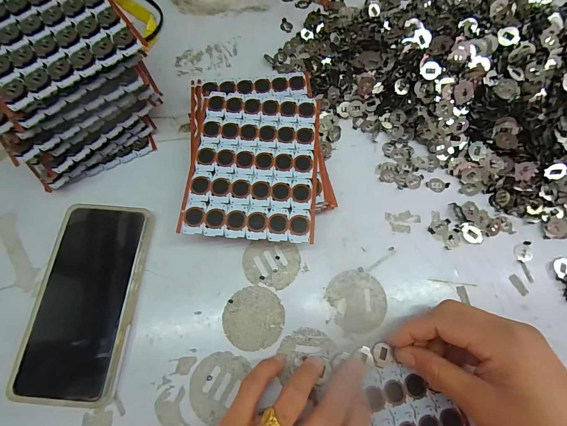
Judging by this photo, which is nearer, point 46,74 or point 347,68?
point 46,74

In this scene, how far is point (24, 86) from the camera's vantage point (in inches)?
8.91

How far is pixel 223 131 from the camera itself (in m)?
0.287

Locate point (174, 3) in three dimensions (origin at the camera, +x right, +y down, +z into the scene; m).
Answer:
(-0.149, -0.284, 0.400)

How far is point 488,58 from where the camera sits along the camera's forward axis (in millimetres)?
292

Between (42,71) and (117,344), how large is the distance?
226 mm

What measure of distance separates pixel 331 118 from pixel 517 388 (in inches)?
10.89

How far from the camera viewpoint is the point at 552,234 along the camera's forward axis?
28.5cm

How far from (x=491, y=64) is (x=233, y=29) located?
11.93 inches

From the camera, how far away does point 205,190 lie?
26.4 cm

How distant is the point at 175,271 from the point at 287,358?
129 mm

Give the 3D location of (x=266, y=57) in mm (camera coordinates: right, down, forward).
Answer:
(-21, -193, 364)

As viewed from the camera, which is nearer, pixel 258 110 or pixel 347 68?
pixel 258 110

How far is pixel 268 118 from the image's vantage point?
292mm

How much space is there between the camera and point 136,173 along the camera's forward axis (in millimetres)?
315

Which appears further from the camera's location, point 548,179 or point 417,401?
point 548,179

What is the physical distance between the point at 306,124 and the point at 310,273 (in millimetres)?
144

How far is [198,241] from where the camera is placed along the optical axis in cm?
28.5

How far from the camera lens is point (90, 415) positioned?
237 millimetres

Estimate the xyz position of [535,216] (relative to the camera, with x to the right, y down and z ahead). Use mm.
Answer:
(249, 4, 290)

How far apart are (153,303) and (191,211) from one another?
3.63 inches
